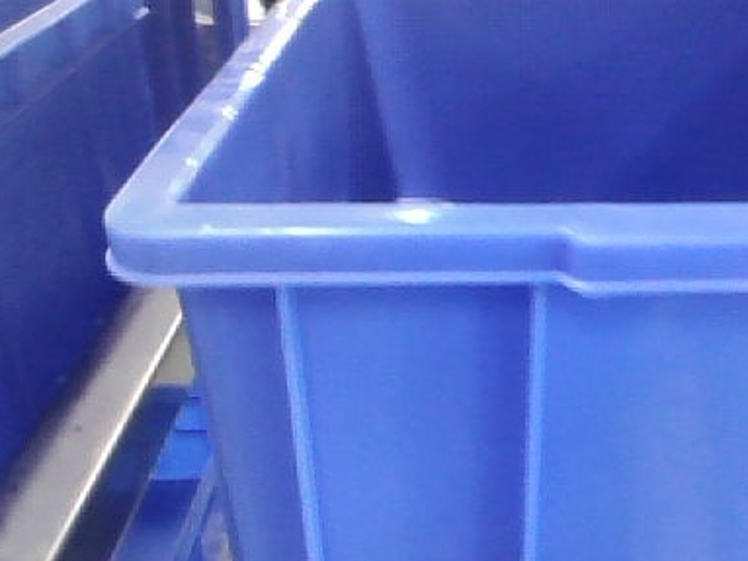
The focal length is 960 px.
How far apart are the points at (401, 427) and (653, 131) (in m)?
0.475
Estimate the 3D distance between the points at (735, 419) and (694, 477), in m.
0.023
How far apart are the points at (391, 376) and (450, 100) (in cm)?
45.2
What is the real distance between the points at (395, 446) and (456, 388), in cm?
2.6
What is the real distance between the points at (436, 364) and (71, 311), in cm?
30.3
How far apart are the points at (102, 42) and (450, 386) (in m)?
0.377
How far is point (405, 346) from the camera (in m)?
0.260
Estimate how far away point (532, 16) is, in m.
0.641
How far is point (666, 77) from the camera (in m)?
0.662
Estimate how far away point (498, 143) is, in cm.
68.3
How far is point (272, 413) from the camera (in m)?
0.269
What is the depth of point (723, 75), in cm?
66.1
